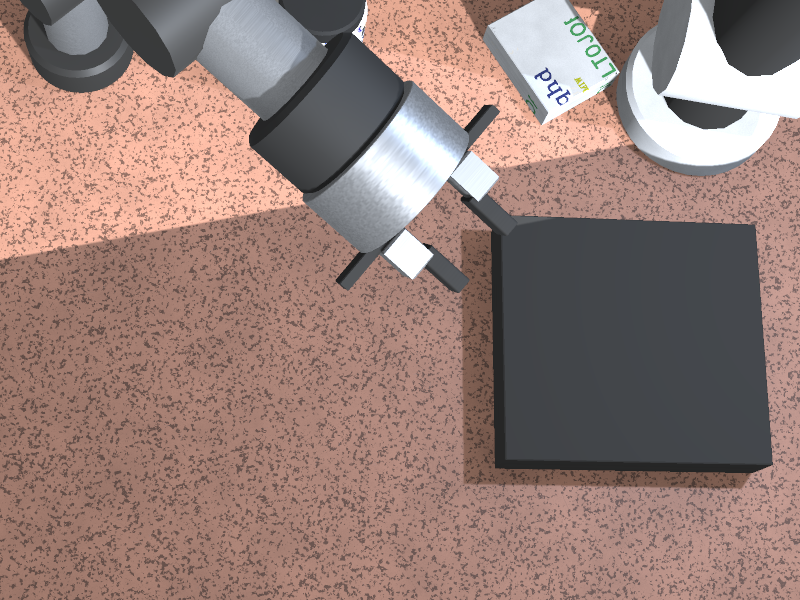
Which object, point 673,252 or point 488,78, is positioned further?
point 488,78

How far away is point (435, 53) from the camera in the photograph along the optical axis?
1065 mm

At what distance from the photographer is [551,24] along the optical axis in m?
1.05

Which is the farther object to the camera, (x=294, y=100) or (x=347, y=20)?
(x=347, y=20)

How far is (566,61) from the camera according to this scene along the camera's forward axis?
104.6 centimetres

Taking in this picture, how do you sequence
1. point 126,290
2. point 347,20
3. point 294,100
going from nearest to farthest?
point 294,100
point 347,20
point 126,290

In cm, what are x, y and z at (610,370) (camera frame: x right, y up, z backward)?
(15.2, -5.1, -96.6)

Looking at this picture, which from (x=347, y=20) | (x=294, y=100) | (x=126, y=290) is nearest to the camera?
(x=294, y=100)

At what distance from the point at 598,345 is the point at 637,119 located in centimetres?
18.8

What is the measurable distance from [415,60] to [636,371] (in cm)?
30.4

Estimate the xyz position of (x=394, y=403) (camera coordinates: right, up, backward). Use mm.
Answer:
(-4, -76, -986)

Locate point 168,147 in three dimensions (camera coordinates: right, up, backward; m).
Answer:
(-0.176, 0.116, -1.020)

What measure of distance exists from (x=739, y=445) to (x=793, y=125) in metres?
0.28

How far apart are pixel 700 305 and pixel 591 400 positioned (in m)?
0.11

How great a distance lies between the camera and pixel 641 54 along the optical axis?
1046 millimetres

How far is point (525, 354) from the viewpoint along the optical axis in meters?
0.96

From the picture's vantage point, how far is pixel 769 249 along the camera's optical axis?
105.1 cm

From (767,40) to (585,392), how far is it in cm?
27.2

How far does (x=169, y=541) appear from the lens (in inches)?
37.09

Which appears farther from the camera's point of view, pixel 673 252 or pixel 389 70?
pixel 673 252

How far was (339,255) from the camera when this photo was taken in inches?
39.83

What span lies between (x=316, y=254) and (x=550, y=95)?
0.22 m

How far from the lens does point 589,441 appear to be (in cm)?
95.0
